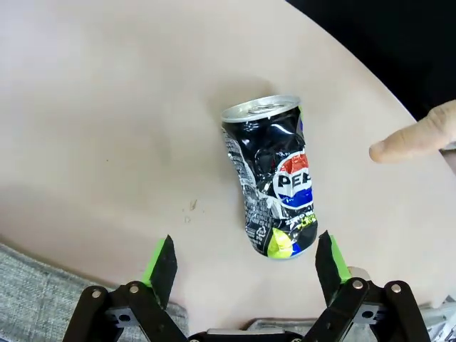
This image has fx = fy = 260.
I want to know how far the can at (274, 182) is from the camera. roughly 15.8 centimetres
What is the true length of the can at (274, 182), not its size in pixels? roughly 11.0 centimetres
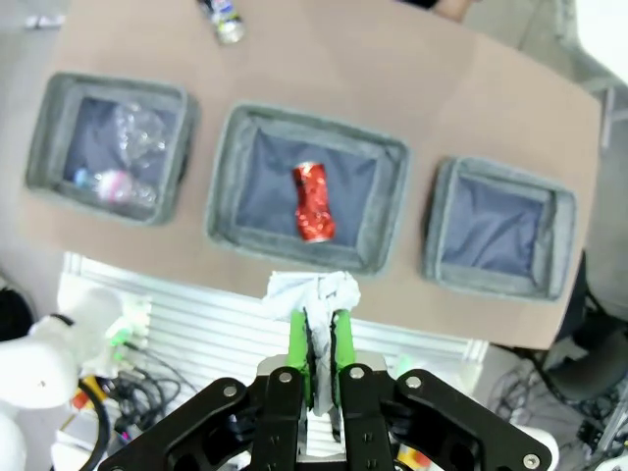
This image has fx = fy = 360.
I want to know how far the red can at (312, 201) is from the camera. roughly 55.2 centimetres
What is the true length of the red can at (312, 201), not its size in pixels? roughly 12.4 centimetres
